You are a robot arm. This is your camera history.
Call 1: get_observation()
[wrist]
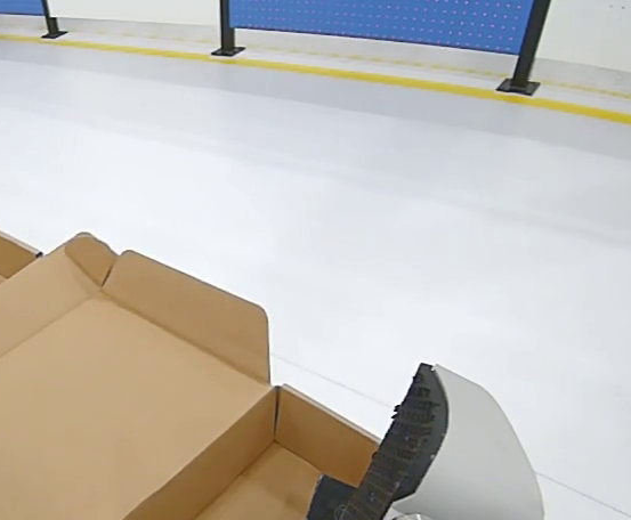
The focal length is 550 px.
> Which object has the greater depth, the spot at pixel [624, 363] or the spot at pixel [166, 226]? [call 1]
spot at pixel [166, 226]
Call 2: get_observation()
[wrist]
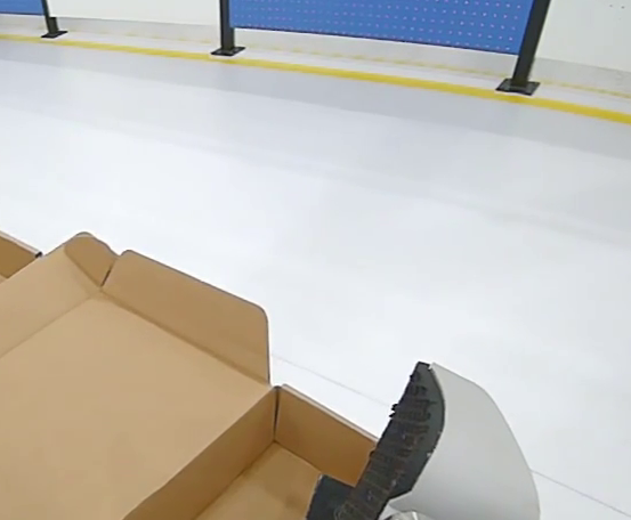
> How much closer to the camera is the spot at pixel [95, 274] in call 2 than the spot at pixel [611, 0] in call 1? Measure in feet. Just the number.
5.9
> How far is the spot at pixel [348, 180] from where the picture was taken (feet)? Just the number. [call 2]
6.9
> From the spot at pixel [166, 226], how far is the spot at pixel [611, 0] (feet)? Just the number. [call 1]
5.5
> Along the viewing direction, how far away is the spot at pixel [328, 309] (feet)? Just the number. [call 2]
5.2
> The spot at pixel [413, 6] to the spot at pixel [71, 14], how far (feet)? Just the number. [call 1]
6.4
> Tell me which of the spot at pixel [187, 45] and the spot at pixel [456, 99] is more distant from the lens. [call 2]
spot at pixel [187, 45]
